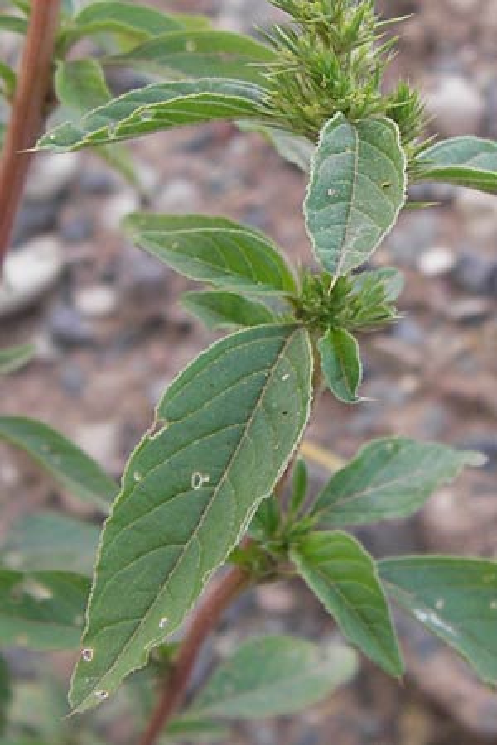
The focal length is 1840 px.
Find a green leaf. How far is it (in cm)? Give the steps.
Pixel: (191, 495)
Endpoints: (75, 707), (284, 326)
Apparent size = sqrt((284 - 75)^2 + (707 - 326)^2) = 435 px
Actual size: about 7.3 cm
Depth = focal length * actual size / apparent size = 1840 * 7.3 / 435 = 30.9 cm
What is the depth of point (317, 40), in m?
0.310
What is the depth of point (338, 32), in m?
0.308
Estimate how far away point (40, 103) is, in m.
0.357
